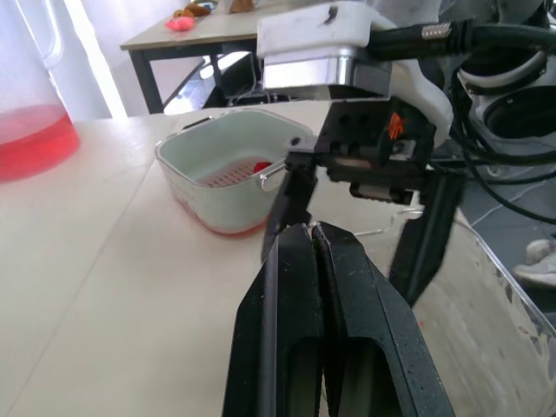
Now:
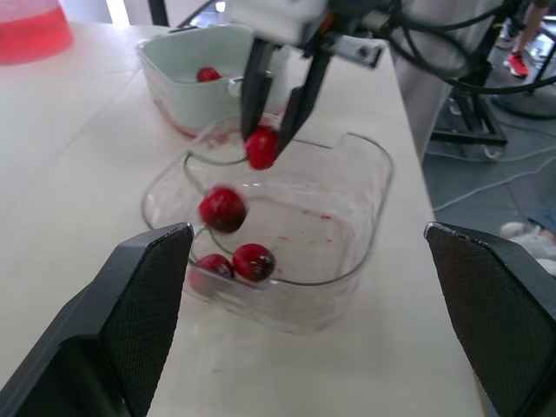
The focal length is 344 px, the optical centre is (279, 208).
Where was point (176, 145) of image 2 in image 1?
[209, 246]
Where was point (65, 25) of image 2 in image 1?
[71, 128]
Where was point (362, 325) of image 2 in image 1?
out of view
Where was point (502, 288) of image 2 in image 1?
on the gripper
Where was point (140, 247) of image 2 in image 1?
on the gripper
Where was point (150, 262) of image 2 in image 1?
on the gripper
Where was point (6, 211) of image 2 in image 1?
[41, 358]
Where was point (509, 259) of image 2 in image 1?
on the gripper
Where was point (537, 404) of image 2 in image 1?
on the gripper
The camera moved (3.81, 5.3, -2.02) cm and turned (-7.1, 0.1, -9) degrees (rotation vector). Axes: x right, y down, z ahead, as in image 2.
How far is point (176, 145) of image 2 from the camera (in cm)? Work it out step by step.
Same point in image 1: (209, 246)
Lens distortion: small
Without the rotation = (209, 246) rotated by (7.1, -0.1, 9) degrees = (207, 192)
Disparity in y = 192 - 145 = 47 px
Pixels from centre = 192 - 208 = -16 px
Depth = (focal length · move down - pixels from centre · move ahead) / disparity = (344 · 5.3 - (-16) · (-2.02)) / 47 = (1823.2 - 32.32) / 47 = 1790.88 / 47 = 38.1 cm
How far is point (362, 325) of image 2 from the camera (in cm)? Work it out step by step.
Same point in image 1: out of view, so can't triangulate
Depth by eye ≈ 23.2 cm
